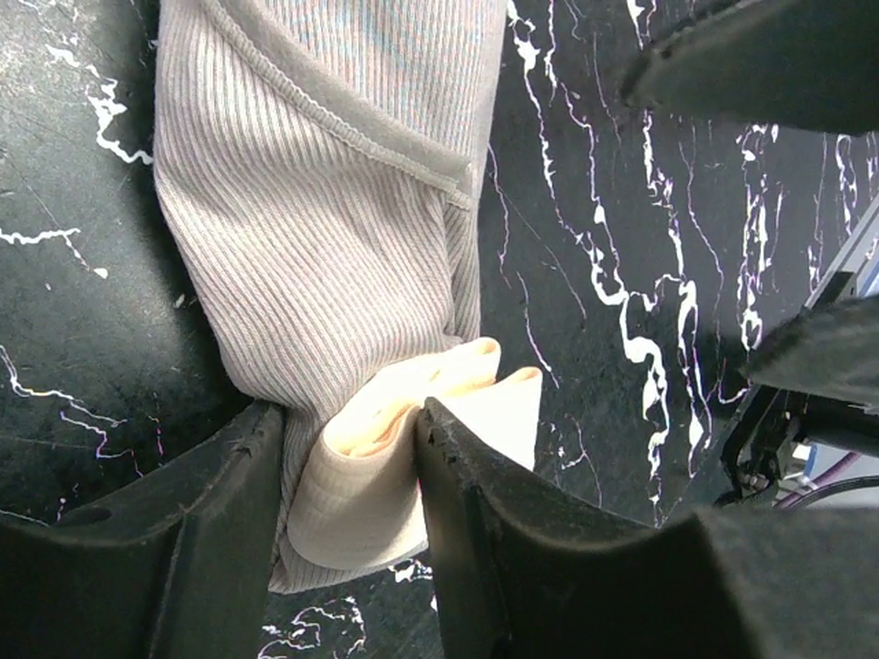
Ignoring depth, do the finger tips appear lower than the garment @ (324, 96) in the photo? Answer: Yes.
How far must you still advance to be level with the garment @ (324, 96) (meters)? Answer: Something like 0.034 m.
